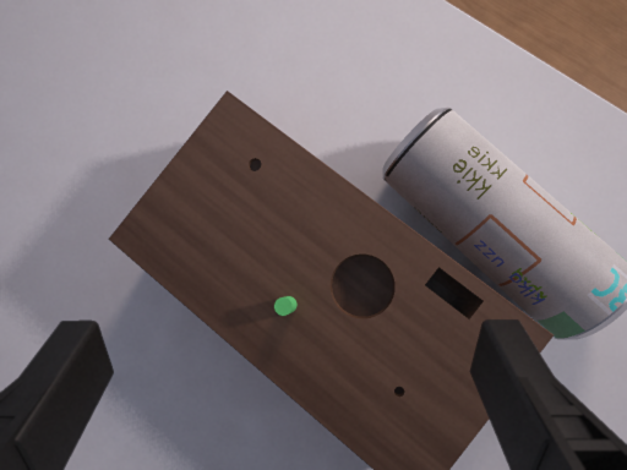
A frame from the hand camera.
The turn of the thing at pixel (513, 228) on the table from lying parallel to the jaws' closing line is 45 deg.
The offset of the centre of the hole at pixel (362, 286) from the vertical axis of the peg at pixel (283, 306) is 3.8 cm.
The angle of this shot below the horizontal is 81 deg.
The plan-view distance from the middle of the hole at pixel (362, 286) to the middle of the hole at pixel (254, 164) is 8.3 cm.
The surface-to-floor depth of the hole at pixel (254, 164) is 0.4 cm.
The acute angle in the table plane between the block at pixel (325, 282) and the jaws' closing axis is 39 deg.
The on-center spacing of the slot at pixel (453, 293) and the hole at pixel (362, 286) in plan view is 4.3 cm.
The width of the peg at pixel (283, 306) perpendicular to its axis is 0.8 cm.
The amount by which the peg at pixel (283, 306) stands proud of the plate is 1.5 cm.
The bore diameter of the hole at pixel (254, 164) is 0.7 cm.
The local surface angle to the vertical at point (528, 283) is 42 deg.
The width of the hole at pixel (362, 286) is 3.2 cm.
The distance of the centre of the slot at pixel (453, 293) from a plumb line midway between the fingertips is 6.3 cm.
